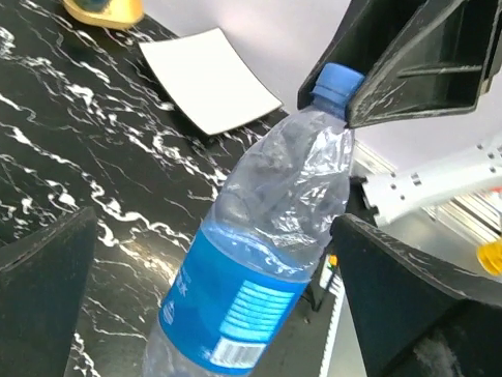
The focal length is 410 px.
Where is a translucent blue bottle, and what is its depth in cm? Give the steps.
Position in the image: (252, 261)
Endpoints: (207, 216), (313, 273)
Span in the image = sqrt((313 - 207)**2 + (273 - 216)**2) = 120 px
Actual span ~ 6.5 cm
Distance from the camera = focal length * actual span / span in the image = 410 * 6.5 / 120 = 22.2 cm
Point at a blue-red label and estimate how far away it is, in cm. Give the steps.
Position in the image: (224, 309)
Endpoints: (173, 284), (274, 335)
Span in the image = sqrt((274 - 173)**2 + (335 - 284)**2) = 113 px
Actual span ~ 6.1 cm
Distance from the camera = focal length * actual span / span in the image = 410 * 6.1 / 113 = 22.1 cm
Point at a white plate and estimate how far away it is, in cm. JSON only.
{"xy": [201, 70], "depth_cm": 75.6}
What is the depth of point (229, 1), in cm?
78.5
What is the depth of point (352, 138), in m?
0.212
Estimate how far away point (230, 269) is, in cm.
20.5
